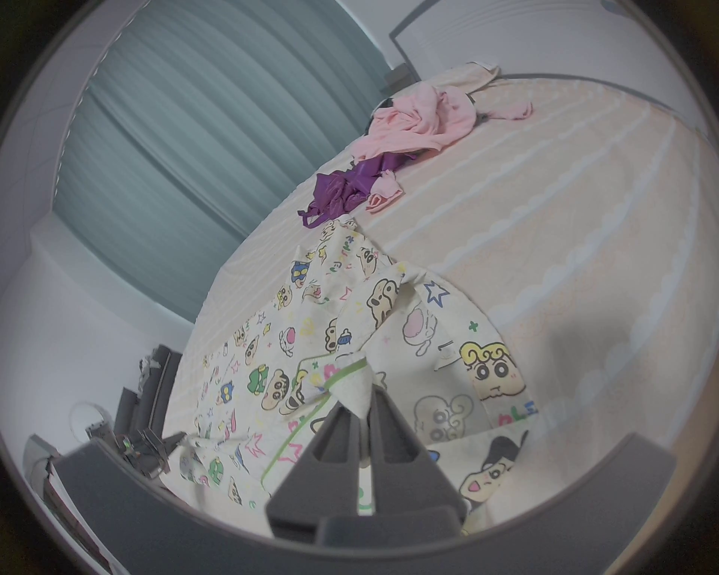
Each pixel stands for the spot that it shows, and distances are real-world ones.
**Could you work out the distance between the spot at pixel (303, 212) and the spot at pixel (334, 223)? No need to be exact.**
It comes to 28 cm.

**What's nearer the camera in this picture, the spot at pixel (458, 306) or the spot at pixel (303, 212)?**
The spot at pixel (458, 306) is closer.

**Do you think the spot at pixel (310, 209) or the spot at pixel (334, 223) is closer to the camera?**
Going with the spot at pixel (334, 223).

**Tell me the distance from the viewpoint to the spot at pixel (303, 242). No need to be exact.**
About 45 cm.

